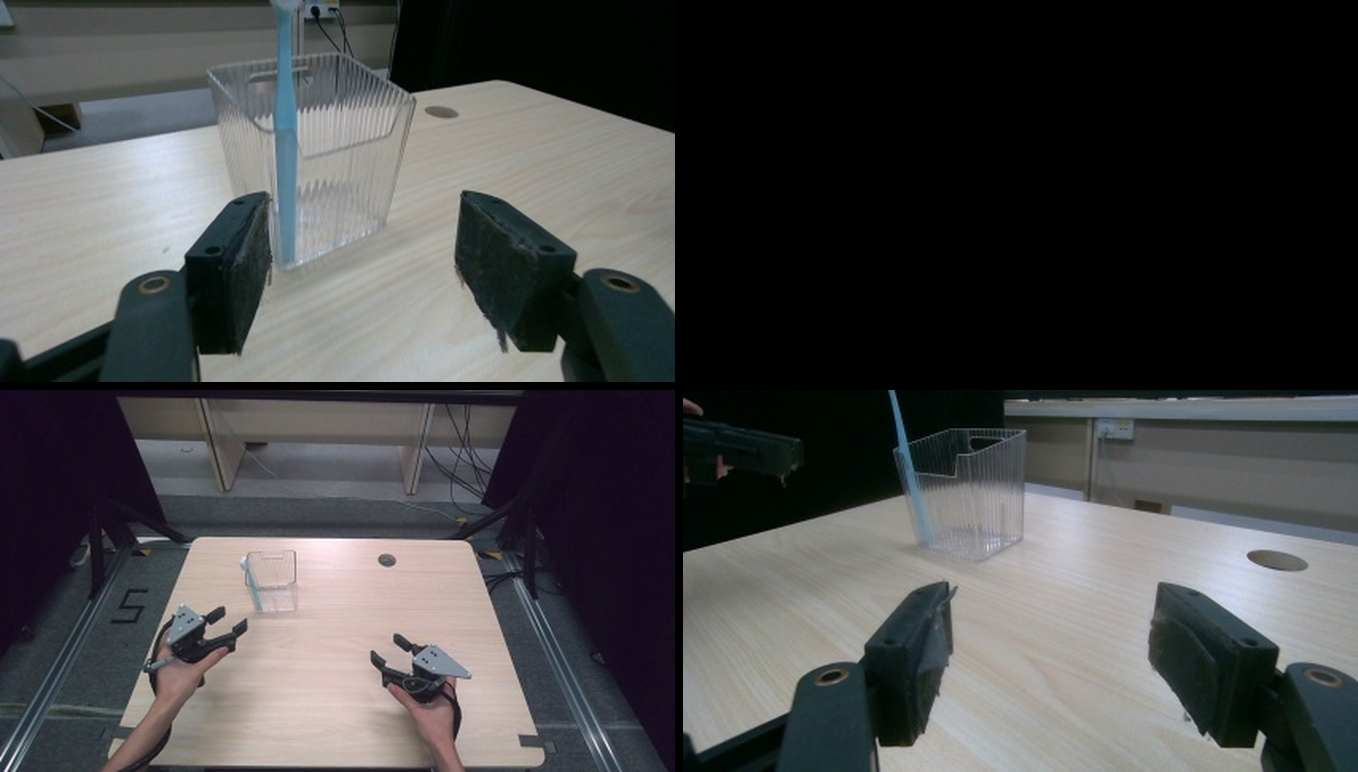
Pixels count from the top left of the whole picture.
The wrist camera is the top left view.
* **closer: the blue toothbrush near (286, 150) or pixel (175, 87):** the blue toothbrush near (286, 150)
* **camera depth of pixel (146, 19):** 128.4 cm
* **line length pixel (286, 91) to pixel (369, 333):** 14.1 cm
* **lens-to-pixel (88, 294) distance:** 20.8 cm
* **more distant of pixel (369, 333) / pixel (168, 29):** pixel (168, 29)
